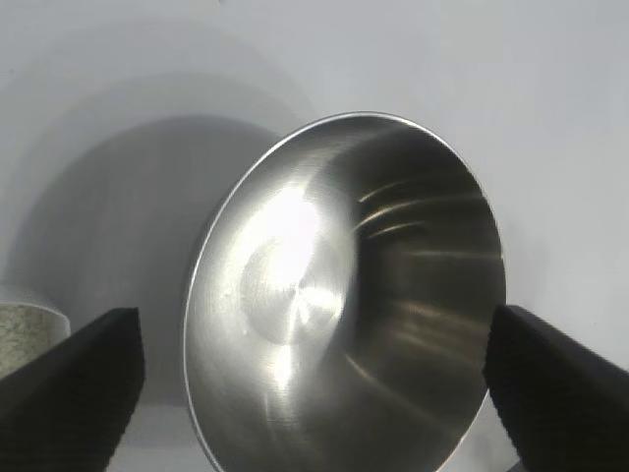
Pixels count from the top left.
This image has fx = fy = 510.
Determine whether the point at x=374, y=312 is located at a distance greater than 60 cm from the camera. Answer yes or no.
no
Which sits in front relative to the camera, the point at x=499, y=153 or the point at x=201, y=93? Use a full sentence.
Of the point at x=201, y=93 and the point at x=499, y=153, the one nearer the lens is the point at x=201, y=93.
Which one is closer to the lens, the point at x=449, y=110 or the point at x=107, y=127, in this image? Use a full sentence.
Of the point at x=449, y=110 and the point at x=107, y=127, nearest the camera position is the point at x=107, y=127.
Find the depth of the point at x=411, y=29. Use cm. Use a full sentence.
The point at x=411, y=29 sits 39.5 cm from the camera.
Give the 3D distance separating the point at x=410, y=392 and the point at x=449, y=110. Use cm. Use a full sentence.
As the crow flies, the point at x=410, y=392 to the point at x=449, y=110 is 22.4 cm.
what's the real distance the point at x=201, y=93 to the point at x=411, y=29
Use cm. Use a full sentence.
The distance from the point at x=201, y=93 to the point at x=411, y=29 is 17.6 cm.
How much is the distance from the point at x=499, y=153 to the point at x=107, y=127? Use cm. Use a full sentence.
The direct distance between the point at x=499, y=153 and the point at x=107, y=127 works out to 30.4 cm.
